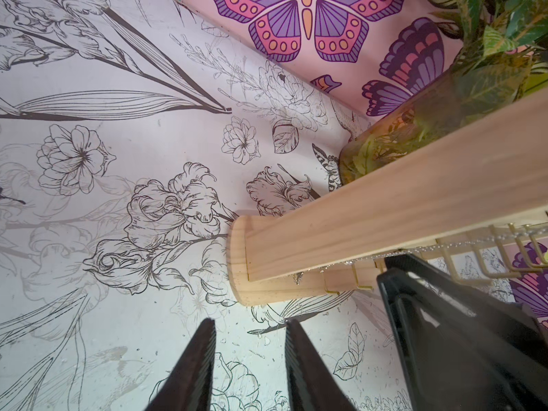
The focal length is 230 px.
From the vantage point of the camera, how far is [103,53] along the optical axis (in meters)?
0.226

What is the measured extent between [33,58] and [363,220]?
0.307 m

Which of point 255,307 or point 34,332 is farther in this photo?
point 255,307

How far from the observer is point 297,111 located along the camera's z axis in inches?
14.63

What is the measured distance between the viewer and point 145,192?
0.212 meters

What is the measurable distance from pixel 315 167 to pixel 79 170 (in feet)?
0.947

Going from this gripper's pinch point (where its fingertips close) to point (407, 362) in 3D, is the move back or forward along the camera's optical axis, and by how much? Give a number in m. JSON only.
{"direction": "forward", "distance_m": 0.051}

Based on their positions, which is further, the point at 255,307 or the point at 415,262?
the point at 255,307

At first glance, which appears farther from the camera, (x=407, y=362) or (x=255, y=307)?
(x=255, y=307)

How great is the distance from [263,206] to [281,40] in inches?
10.19

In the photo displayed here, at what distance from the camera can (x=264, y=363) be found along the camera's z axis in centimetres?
23.2

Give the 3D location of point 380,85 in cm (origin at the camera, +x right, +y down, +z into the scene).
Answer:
(19.2, -20.6, 44.0)

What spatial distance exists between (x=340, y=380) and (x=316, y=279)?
0.361 feet

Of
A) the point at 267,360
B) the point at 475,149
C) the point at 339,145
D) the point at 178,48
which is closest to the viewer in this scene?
the point at 475,149

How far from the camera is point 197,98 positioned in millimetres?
275

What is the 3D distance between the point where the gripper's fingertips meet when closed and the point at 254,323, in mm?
156

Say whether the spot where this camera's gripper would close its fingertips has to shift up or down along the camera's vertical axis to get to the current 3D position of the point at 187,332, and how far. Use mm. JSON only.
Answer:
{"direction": "down", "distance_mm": 57}

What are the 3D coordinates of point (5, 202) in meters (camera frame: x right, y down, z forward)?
(-0.203, -0.002, 0.155)

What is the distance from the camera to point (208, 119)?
0.903 ft

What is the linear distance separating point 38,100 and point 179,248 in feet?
0.575

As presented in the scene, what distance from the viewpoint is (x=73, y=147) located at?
0.619 feet

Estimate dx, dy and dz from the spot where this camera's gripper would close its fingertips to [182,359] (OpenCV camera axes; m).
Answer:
(-0.018, -0.007, -0.030)

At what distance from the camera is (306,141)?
0.362 meters

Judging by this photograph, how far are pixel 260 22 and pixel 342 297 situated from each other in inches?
15.16

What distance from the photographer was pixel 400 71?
41.5 cm

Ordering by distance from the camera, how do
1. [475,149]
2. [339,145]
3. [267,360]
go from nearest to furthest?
[475,149]
[267,360]
[339,145]

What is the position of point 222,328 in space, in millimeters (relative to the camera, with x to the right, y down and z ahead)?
(-50, 110, 218)
